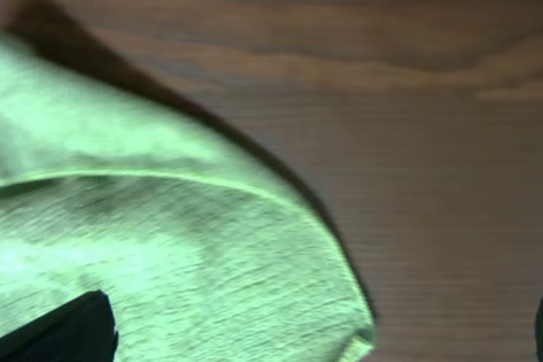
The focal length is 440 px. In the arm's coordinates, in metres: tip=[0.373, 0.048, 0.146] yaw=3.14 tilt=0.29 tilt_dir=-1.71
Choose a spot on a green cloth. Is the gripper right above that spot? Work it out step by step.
Green cloth: pixel (73, 193)
Going straight down, the gripper lands at: (308, 190)
Gap right in the image ≈ -0.134 m
Gap up in the image ≈ -0.002 m
Image right, in the arm's axes = (cos(yaw), sin(yaw)) = (cos(3.14), sin(3.14)) = (-1.000, 0.002)
Image up, in the arm's axes = (-sin(yaw), cos(yaw)) = (-0.002, -1.000)
Move = gap right * image right + gap up * image up = -0.134 * (-1.000, 0.002) + (-0.002) * (-0.002, -1.000) = (0.134, 0.002) m
Goal = tip + move = (0.373, 0.048) + (0.134, 0.002) = (0.507, 0.050) m
Length of the move = sqrt(0.134^2 + 0.002^2) = 0.134 m
Lined up (within 0.02 m)? 0.134 >= 0.02, so no
